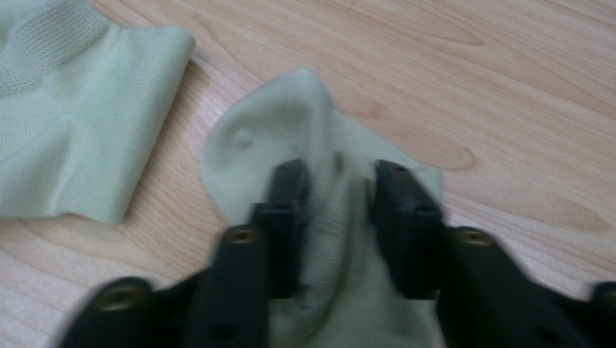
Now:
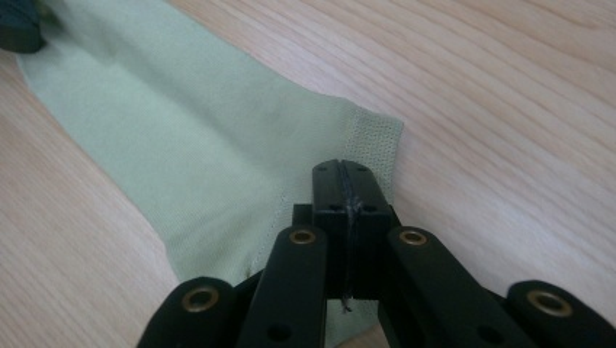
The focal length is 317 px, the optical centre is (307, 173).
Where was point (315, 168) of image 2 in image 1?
on the gripper
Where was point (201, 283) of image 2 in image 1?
on the gripper
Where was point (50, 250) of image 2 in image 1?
out of view
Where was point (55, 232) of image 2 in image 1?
out of view
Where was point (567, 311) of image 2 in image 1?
on the gripper
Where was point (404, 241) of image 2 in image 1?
on the gripper
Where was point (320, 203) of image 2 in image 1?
on the gripper
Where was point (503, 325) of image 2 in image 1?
on the gripper
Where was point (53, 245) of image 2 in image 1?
out of view
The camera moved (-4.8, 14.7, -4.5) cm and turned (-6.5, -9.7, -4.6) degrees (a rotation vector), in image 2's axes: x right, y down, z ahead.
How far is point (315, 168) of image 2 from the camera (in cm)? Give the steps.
Same point in image 1: it moves with the camera, so can't triangulate
Depth by eye: about 9.4 cm
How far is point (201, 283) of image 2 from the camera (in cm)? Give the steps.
Same point in image 1: it moves with the camera, so can't triangulate
Depth by eye: about 6.1 cm
